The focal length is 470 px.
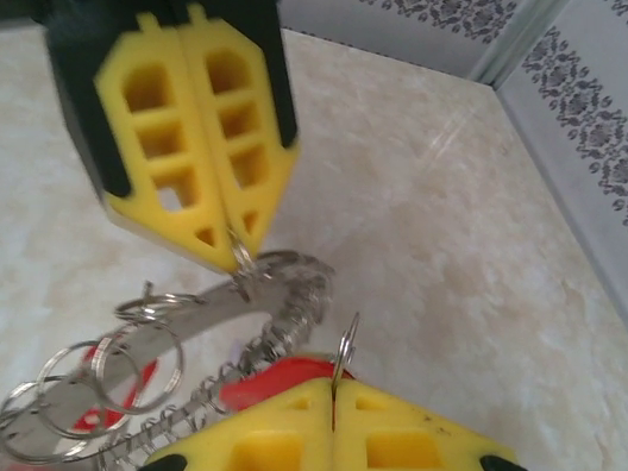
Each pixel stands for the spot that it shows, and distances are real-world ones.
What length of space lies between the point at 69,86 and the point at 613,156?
2.026 ft

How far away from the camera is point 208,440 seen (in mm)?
69

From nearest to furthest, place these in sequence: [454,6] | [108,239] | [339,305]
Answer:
[108,239] → [339,305] → [454,6]

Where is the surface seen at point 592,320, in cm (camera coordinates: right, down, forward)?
(28.3, 8.6, 46.2)

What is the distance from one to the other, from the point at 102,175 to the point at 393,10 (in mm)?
642

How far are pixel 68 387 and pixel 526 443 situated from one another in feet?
1.139

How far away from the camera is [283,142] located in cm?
12.2

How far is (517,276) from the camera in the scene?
0.460 meters

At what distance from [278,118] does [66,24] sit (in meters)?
0.050

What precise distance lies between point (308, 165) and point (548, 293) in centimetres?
27.3

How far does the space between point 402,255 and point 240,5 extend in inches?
13.15

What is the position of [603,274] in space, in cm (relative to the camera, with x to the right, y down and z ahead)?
(34.4, 4.6, 53.9)

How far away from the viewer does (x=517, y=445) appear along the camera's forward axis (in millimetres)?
346

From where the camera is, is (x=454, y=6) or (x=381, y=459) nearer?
(x=381, y=459)

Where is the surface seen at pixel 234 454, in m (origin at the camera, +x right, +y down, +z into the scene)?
(-0.011, 0.032, 0.068)

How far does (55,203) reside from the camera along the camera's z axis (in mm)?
327

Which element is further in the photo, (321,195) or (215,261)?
(321,195)

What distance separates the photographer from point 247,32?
110 mm

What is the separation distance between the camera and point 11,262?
29.4 cm

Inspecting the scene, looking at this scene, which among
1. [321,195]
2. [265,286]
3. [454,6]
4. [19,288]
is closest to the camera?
[265,286]

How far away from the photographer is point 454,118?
60.1cm

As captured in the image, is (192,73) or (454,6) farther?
(454,6)

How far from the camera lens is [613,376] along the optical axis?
42.5cm
